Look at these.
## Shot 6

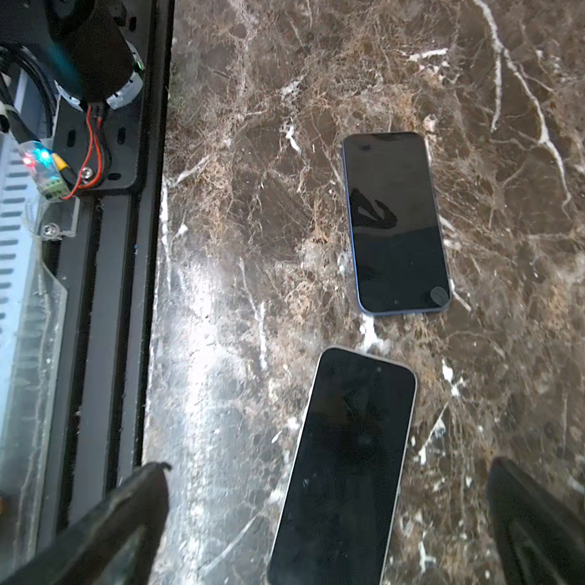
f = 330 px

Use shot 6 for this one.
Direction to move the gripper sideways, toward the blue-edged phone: right.
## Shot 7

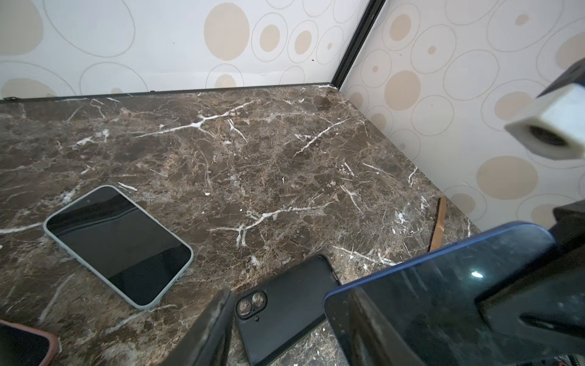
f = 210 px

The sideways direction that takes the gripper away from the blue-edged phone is right.
